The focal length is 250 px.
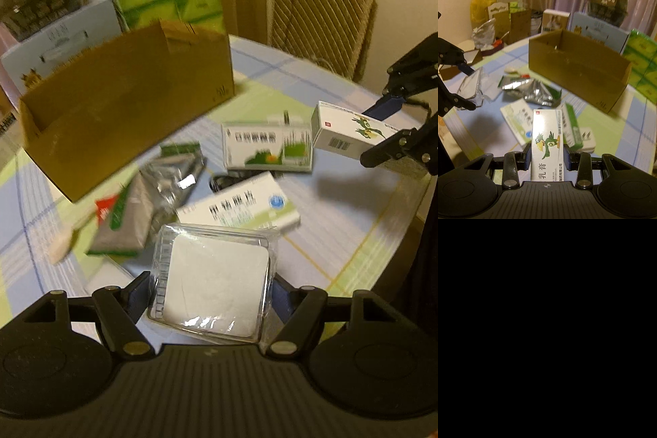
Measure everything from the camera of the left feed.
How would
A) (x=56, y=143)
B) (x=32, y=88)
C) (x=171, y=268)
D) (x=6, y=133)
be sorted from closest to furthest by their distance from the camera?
(x=171, y=268)
(x=56, y=143)
(x=32, y=88)
(x=6, y=133)

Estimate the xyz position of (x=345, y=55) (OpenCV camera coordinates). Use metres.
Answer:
(0.470, -0.594, 0.696)

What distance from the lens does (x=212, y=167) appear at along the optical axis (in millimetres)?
344

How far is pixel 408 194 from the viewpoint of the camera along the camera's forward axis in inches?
11.29

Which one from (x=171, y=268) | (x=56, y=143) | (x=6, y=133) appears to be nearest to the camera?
(x=171, y=268)

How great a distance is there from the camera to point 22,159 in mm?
417

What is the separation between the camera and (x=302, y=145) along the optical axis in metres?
0.290

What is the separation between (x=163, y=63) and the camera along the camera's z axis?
0.282 metres

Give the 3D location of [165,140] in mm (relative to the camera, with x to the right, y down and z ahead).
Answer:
(-87, -126, 385)

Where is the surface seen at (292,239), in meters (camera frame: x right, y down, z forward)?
(0.083, 0.023, 0.276)

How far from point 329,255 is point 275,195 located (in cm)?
9.3

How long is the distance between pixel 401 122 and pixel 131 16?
0.607 metres

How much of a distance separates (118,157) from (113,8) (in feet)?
1.236

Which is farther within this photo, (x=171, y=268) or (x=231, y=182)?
(x=231, y=182)

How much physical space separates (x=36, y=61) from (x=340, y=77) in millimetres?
659

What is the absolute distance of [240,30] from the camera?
0.851m

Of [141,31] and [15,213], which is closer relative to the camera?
[15,213]

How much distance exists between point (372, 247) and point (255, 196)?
0.157m

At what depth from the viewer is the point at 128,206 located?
0.859 feet

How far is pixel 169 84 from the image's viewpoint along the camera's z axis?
0.313 meters

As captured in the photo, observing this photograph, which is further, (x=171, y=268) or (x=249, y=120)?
(x=249, y=120)

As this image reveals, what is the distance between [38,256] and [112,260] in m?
0.138

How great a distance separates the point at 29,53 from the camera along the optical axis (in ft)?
1.047
